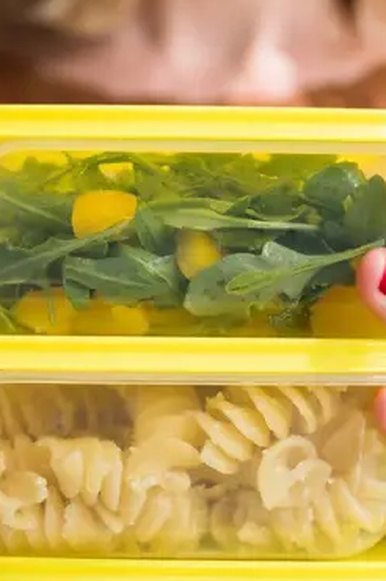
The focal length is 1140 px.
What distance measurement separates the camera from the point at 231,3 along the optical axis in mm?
694

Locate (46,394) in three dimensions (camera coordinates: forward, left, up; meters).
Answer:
(0.41, 0.05, -0.04)

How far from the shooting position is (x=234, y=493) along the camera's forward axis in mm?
395

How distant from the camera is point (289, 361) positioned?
1.30ft

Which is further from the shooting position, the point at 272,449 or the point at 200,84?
the point at 200,84

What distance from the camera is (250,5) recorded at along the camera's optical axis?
695mm

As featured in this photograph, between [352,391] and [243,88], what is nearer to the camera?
[352,391]

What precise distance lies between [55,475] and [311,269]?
113 millimetres

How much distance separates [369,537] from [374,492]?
0.8 inches

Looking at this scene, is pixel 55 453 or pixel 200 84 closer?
pixel 55 453

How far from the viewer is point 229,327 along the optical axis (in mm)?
406

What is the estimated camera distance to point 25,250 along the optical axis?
0.39 meters

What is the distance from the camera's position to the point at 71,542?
16.0 inches

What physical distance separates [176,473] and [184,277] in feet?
0.22

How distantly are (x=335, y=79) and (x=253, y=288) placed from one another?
0.31m

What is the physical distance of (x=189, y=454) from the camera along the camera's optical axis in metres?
0.39

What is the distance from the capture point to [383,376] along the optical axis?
399 millimetres

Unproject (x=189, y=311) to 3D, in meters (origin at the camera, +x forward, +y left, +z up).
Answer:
(0.40, 0.00, -0.01)

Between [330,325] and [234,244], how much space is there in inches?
1.9

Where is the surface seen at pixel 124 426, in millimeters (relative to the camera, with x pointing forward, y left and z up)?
(403, 24, -48)

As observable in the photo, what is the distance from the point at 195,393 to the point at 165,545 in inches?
2.2
